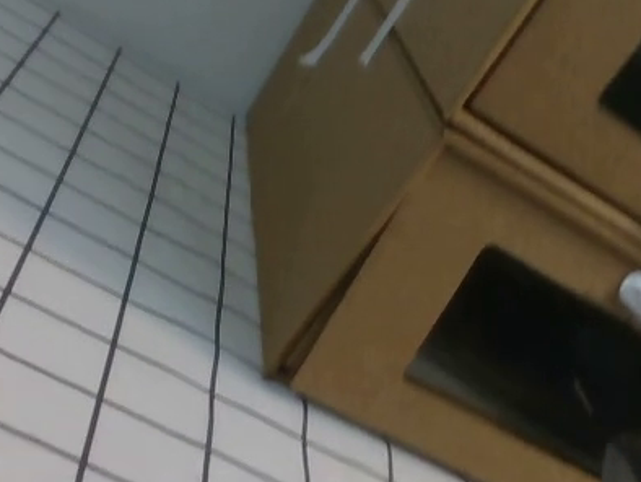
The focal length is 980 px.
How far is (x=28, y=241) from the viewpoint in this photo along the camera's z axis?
43.2 cm

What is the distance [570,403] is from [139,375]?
21.2 cm

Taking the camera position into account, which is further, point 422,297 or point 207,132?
point 207,132

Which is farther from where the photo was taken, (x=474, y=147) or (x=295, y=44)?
(x=295, y=44)

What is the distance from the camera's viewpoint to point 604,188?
43.2cm

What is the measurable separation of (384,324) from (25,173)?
19.1cm

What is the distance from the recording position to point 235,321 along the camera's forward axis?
0.485 metres

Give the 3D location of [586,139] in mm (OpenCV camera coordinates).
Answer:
(112, -43, 422)

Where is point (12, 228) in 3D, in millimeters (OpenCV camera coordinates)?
(-135, -5, 433)

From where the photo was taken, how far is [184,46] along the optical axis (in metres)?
0.710

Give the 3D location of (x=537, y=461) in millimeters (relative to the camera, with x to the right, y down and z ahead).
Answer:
(108, 110, 489)

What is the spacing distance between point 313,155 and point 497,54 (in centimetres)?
16.2

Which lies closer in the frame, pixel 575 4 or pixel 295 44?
pixel 575 4

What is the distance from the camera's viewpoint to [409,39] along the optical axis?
1.619 ft

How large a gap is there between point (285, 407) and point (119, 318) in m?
0.086

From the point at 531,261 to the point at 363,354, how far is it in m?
0.085

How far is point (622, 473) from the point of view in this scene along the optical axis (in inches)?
4.26

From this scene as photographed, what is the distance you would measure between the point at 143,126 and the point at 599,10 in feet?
1.035

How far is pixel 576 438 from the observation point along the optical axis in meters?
0.487

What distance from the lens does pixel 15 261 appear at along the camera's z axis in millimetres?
414

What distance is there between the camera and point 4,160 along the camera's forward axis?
0.480m
